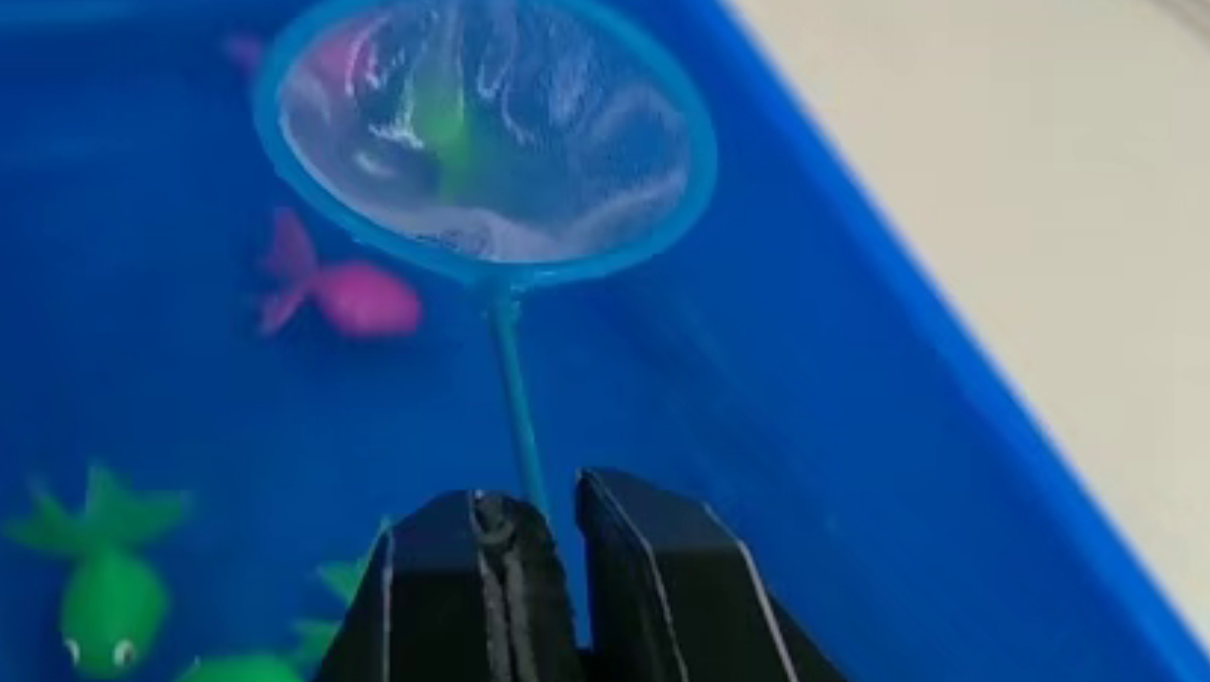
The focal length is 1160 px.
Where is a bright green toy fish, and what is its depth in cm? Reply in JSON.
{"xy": [113, 612], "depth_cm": 21.2}
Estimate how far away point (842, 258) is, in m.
0.250
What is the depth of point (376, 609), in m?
0.071
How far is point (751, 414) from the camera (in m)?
0.277
